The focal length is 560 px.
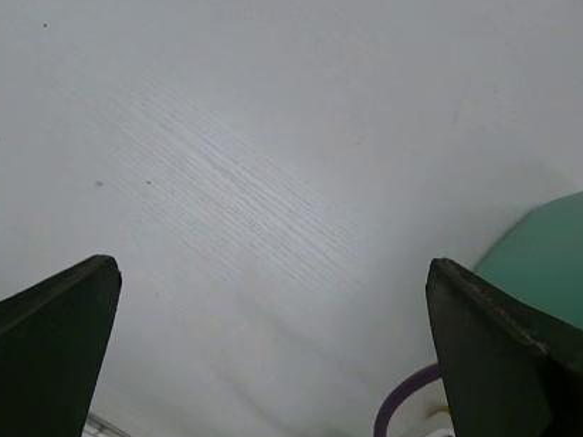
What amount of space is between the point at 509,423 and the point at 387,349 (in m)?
0.382

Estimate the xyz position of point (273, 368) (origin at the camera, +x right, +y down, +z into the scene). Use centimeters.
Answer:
(-1.4, 11.5, 43.0)

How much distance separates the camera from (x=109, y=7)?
0.430m

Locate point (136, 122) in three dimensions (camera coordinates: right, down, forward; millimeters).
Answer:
(-118, -73, 424)

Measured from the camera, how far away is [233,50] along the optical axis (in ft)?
1.512

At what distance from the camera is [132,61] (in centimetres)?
43.0

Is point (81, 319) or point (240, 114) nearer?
point (81, 319)

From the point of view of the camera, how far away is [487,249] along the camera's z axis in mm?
516

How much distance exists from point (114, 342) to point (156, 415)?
0.196 ft

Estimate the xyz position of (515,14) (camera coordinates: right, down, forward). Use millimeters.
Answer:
(234, -212, 573)

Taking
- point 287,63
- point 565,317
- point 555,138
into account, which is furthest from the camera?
point 555,138

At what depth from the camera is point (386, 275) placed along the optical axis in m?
0.476

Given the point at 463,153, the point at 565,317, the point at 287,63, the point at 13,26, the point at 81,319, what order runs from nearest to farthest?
the point at 81,319
the point at 565,317
the point at 13,26
the point at 287,63
the point at 463,153

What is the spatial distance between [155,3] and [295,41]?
121mm

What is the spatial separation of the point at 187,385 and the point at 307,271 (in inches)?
4.97

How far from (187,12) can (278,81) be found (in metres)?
0.093

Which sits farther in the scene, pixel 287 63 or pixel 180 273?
pixel 287 63

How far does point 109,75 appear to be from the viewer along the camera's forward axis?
16.64 inches

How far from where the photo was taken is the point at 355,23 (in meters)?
0.505

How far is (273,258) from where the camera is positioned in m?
0.444

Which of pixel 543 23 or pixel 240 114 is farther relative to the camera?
pixel 543 23

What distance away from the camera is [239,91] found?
457mm

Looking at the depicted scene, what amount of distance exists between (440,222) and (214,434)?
10.36 inches
